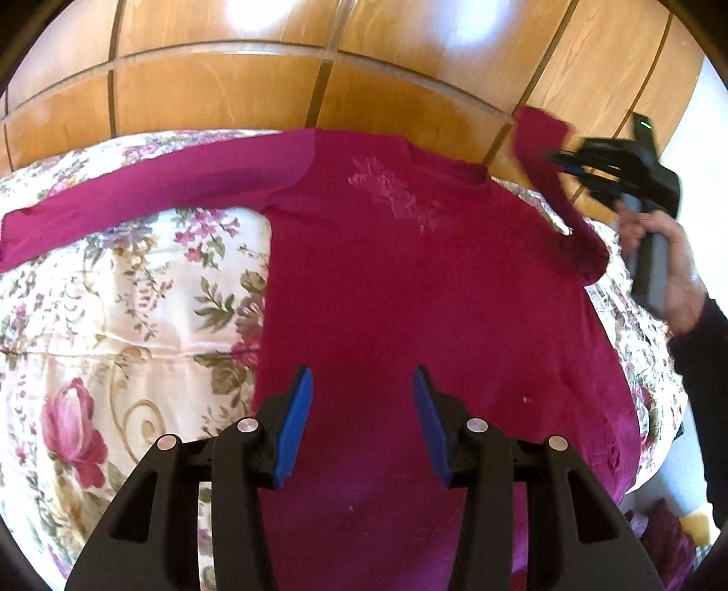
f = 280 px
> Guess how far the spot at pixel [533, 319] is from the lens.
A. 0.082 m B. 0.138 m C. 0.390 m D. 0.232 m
D
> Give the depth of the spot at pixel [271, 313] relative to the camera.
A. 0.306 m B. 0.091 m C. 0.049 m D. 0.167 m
D
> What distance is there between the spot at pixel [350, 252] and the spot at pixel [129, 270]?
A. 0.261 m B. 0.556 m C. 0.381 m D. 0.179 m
D
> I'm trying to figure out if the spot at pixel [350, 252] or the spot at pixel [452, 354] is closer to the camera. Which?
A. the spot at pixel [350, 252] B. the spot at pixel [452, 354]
B
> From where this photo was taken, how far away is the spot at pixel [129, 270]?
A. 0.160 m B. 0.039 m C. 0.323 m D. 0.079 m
A
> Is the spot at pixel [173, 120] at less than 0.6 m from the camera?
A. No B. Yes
B
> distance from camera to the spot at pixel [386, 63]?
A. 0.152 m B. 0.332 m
B
